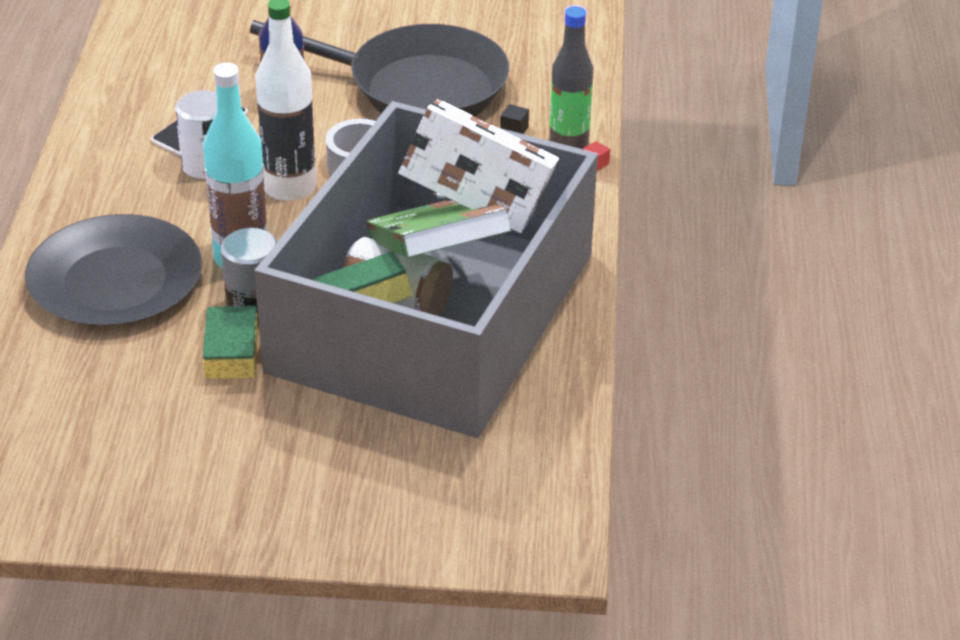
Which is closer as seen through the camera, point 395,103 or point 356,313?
point 356,313

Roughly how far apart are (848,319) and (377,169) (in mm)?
1445

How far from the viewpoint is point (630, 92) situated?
4.443 meters

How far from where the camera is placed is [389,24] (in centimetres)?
318.8

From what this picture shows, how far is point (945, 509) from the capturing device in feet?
11.402

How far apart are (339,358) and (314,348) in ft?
0.114

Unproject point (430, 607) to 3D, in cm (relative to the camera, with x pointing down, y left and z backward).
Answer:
(47.4, 8.2, -329.0)

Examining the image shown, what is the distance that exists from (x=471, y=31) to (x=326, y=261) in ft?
2.049

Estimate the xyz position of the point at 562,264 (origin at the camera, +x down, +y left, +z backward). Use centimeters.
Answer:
(-7.3, -10.8, -262.0)

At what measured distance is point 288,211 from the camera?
281.3 centimetres

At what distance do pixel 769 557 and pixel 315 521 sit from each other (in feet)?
4.087

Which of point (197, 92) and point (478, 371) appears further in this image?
point (197, 92)

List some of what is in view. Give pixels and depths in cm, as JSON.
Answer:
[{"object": "plate", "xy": [113, 269], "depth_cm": 270.3}, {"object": "box", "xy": [477, 163], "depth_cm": 253.6}]

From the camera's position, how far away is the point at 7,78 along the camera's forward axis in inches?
175.37

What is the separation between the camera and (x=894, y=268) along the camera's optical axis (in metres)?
3.981

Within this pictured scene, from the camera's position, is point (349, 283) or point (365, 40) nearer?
point (349, 283)

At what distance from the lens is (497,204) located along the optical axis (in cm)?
254.7

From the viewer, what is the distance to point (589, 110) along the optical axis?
2.881m
